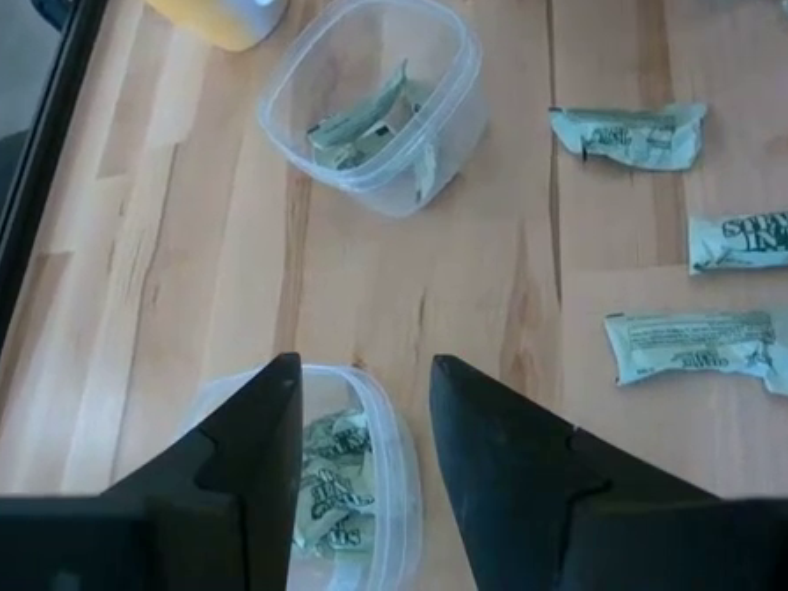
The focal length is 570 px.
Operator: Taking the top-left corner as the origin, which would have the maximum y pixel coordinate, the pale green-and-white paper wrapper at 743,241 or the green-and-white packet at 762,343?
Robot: The green-and-white packet
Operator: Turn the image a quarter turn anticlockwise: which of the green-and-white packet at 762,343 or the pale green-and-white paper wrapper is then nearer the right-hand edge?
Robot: The green-and-white packet
